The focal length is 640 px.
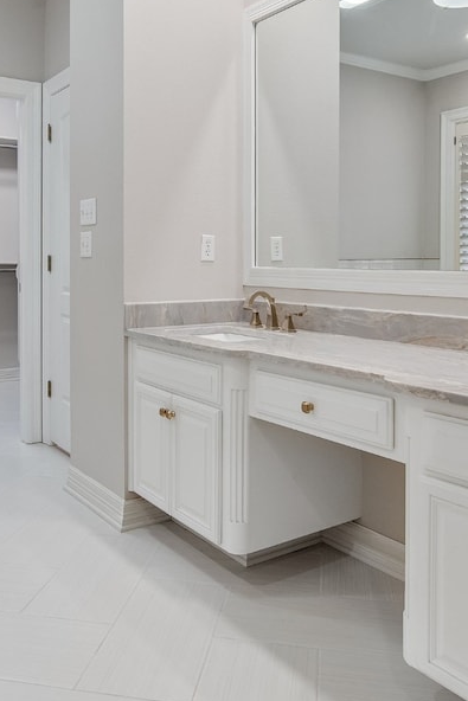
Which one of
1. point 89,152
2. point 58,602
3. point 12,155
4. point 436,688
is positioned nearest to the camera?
point 436,688

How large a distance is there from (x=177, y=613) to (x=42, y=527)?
888mm

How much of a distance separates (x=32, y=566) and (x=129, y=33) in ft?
6.88

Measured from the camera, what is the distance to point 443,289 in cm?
212

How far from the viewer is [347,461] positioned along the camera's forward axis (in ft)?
7.99

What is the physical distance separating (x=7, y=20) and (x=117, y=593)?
3.21 metres

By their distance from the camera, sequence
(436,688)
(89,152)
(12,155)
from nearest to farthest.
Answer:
(436,688) → (89,152) → (12,155)

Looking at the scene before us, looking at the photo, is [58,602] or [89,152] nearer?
[58,602]

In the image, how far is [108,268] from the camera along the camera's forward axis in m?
2.71

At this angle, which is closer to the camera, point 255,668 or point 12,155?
point 255,668

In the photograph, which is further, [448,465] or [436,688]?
[436,688]

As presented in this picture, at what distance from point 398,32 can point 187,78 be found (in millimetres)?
921

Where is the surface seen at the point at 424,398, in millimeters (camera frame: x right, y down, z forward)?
(425, 103, 1461)

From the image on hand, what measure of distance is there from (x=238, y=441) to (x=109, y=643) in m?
0.70

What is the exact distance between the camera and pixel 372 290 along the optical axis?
236cm

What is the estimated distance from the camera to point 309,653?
6.25ft

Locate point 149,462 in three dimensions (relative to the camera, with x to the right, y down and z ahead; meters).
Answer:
(-0.33, 0.44, 2.57)

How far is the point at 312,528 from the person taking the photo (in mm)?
2347

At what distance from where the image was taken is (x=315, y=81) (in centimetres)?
257

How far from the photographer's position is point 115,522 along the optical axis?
108 inches

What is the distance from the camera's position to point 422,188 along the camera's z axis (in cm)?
221

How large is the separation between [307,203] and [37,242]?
183 centimetres

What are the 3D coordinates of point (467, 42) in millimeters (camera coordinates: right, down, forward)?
(756, -1000, 2007)
